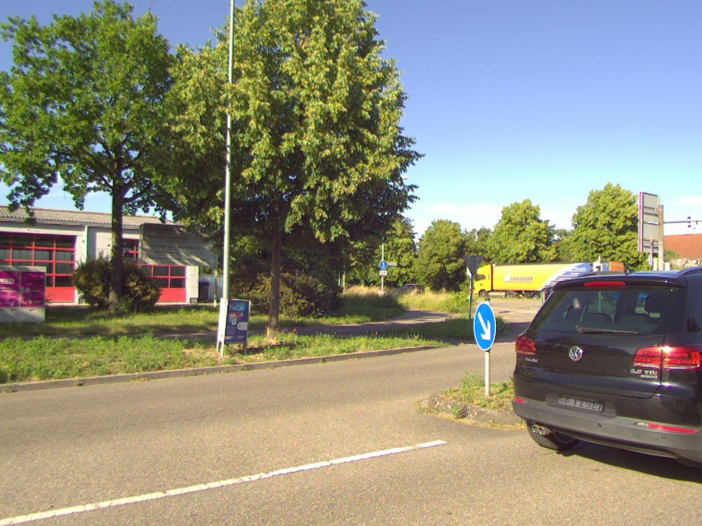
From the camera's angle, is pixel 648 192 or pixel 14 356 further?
pixel 648 192

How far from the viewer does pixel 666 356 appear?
406 centimetres

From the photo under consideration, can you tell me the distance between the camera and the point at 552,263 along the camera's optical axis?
194 feet

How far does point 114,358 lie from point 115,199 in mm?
10832

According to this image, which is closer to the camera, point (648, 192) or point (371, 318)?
point (371, 318)

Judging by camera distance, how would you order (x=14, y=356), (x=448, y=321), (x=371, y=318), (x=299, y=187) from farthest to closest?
(x=371, y=318)
(x=448, y=321)
(x=299, y=187)
(x=14, y=356)

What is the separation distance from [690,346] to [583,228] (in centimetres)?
6431

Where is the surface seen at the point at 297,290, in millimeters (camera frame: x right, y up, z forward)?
(-2131, -1042, 21757)

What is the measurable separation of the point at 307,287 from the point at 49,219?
596 inches

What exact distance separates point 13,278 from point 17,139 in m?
3.89

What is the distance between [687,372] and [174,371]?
27.4 ft

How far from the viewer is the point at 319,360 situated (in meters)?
11.6

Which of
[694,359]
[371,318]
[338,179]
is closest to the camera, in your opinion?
[694,359]

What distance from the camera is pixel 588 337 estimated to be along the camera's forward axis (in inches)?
176

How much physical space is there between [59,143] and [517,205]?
197 feet

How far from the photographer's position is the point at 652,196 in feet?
113

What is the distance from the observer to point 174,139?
1152 cm

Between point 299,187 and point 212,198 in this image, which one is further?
point 299,187

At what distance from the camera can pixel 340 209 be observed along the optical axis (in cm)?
1277

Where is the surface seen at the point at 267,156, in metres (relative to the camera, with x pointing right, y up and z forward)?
(-1.82, 2.23, 12.07)

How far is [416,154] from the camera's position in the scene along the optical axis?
13578mm

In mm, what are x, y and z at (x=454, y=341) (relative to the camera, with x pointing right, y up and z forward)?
(3043, -2235, 16570)

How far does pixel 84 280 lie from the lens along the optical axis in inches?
746
